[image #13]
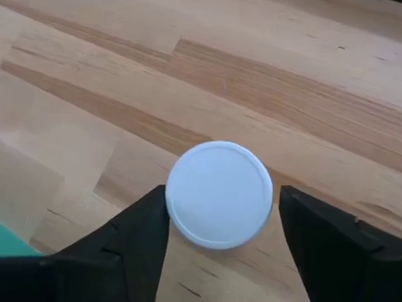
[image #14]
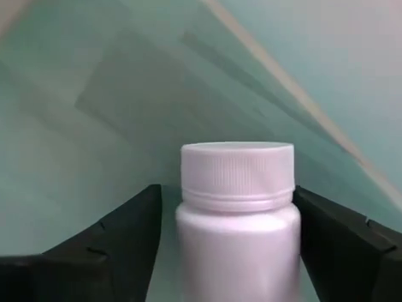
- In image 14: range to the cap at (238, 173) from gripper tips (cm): 3.3
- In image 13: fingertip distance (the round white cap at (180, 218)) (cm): 2.5
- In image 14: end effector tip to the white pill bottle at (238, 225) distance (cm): 3.3
